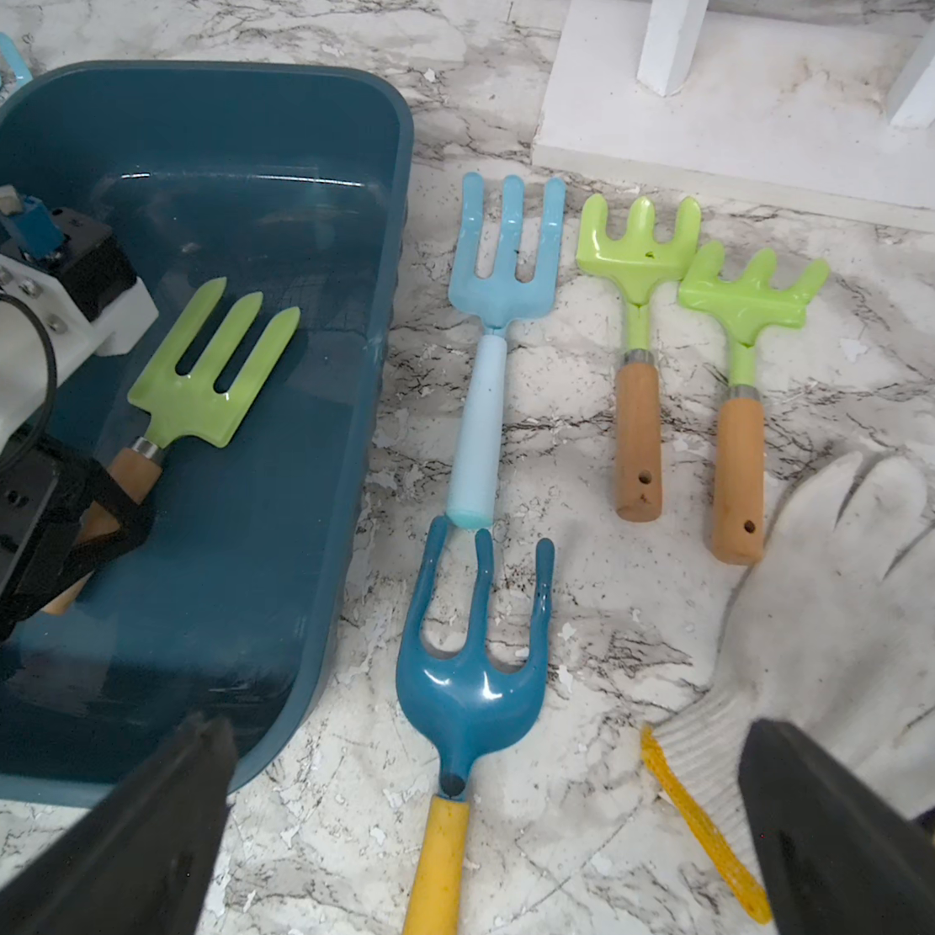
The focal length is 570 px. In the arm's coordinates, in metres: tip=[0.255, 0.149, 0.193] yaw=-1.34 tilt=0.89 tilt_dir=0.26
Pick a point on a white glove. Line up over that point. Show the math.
White glove: pixel (851, 655)
Going straight down, the gripper lands at: (484, 734)
Error right in the image ≈ 0.168 m
Error up in the image ≈ 0.032 m
Image right, in the arm's axes = (cos(yaw), sin(yaw)) = (cos(-1.34), sin(-1.34)) = (0.229, -0.973)
Image up, in the arm's axes = (-sin(yaw), cos(yaw)) = (0.973, 0.229)
Move = error right × image right + error up × image up = 0.168 × (0.229, -0.973) + 0.032 × (0.973, 0.229) = (0.070, -0.156) m
Goal = tip + move = (0.255, 0.149) + (0.070, -0.156) = (0.325, -0.007) m
Distance to move = √(0.070² + (-0.156)²) = 0.171 m
Already lined up (within 0.02 m)? 0.171 ≥ 0.02, so no
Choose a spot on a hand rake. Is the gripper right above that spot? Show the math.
Hand rake: pixel (745, 304)
Going straight down, the gripper lands at: (484, 734)
Error right in the image ≈ 0.152 m
Error up in the image ≈ 0.212 m
Image right, in the arm's axes = (cos(yaw), sin(yaw)) = (cos(-1.34), sin(-1.34)) = (0.229, -0.973)
Image up, in the arm's axes = (-sin(yaw), cos(yaw)) = (0.973, 0.229)
Move = error right × image right + error up × image up = 0.152 × (0.229, -0.973) + 0.212 × (0.973, 0.229) = (0.241, -0.099) m
Goal = tip + move = (0.255, 0.149) + (0.241, -0.099) = (0.496, 0.050) m
Distance to move = √(0.241² + (-0.099)²) = 0.261 m
Lined up (within 0.02 m)? 0.261 ≥ 0.02, so no
